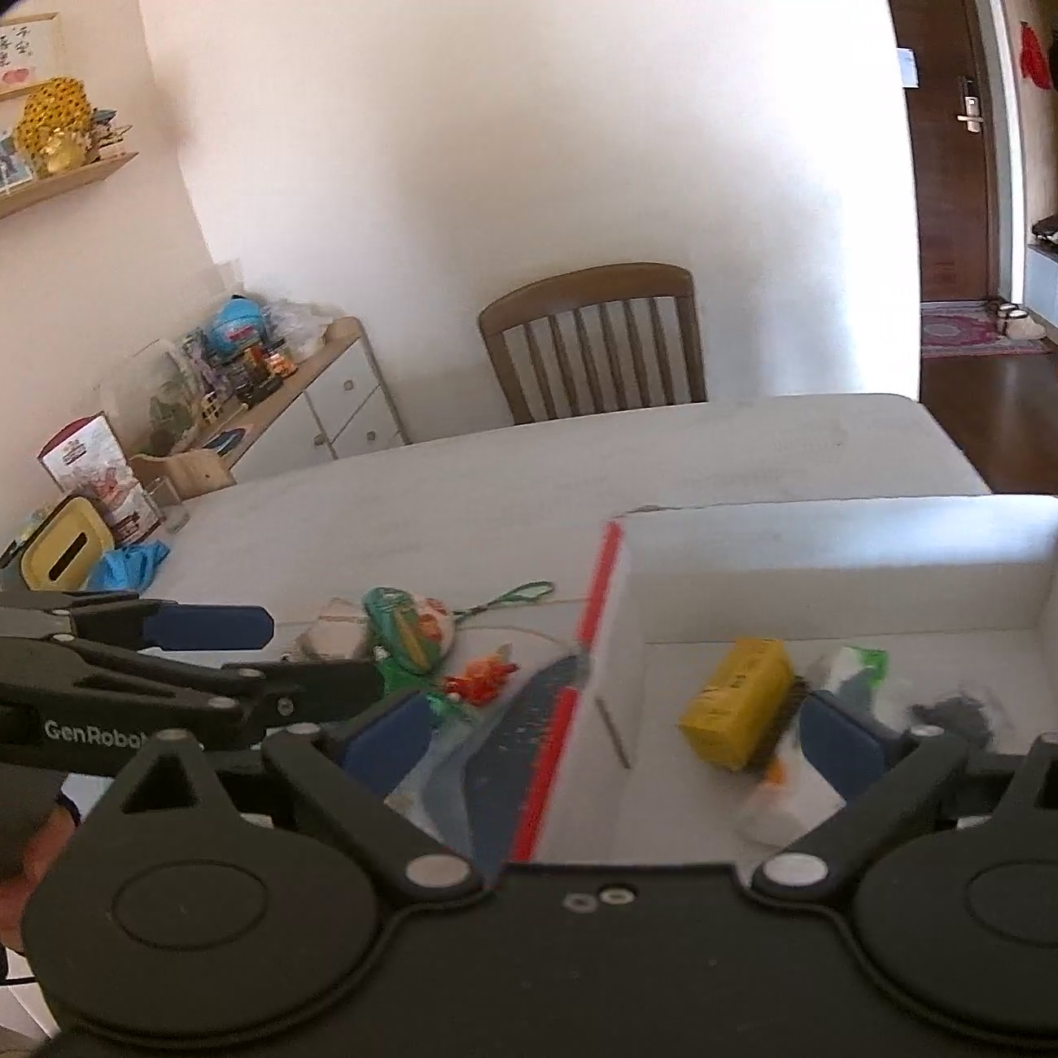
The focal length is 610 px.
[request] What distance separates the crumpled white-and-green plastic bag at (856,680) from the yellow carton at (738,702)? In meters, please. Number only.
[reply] 0.063
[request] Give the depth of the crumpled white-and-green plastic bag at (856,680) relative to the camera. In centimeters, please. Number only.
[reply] 29.6
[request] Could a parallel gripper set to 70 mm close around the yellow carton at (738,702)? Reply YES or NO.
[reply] YES.
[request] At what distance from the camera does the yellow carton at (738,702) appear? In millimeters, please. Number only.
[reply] 304
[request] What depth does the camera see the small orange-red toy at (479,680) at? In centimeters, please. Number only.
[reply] 40.2
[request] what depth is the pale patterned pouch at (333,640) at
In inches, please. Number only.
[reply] 17.0
